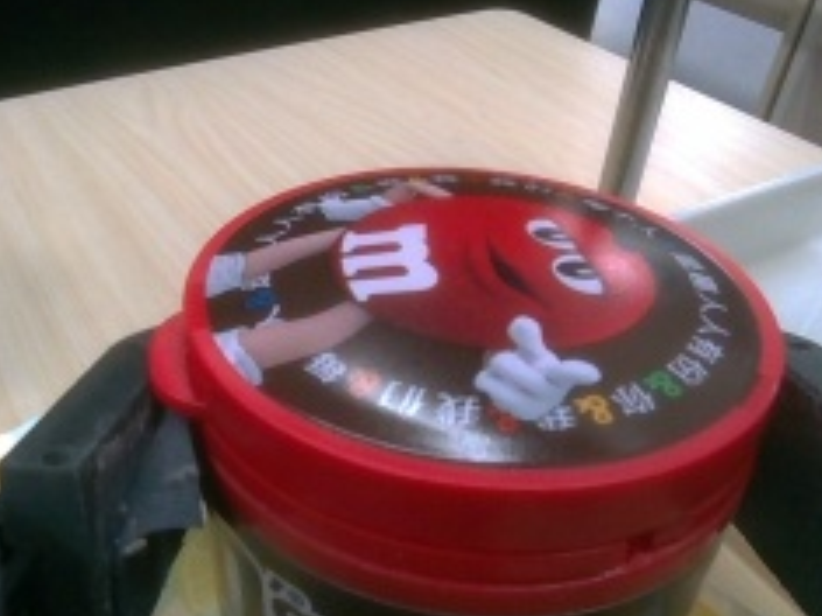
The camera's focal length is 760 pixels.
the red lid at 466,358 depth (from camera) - 7 centimeters
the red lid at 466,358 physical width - 6 centimeters
